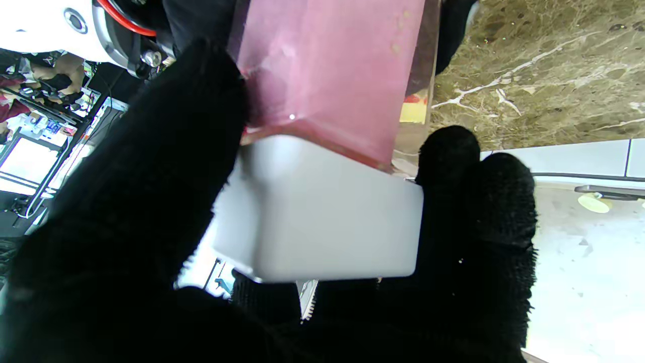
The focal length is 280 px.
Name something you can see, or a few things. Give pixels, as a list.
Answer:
- pink wall (332, 65)
- white lid (322, 212)

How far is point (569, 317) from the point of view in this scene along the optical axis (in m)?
0.422

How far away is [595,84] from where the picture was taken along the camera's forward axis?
1.093ft

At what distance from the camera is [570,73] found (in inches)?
13.13

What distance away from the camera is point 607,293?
15.97 inches

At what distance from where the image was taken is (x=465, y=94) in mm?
430

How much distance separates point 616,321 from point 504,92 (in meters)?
0.366

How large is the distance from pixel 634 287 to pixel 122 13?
0.652 meters

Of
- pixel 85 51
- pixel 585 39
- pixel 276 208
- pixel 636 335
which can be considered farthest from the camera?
pixel 636 335

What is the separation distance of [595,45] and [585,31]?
0.026m

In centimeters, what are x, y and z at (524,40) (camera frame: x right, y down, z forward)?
(22.9, -16.7, 31.4)

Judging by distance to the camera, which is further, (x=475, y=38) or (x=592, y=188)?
(x=592, y=188)

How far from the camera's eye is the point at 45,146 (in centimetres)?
211.0

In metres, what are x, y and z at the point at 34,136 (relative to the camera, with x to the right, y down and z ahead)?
(-2.203, -0.371, 2.035)

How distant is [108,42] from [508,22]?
14.56 inches

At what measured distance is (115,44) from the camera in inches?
5.90

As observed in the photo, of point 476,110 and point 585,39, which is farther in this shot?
point 476,110

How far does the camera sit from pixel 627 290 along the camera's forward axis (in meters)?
0.392
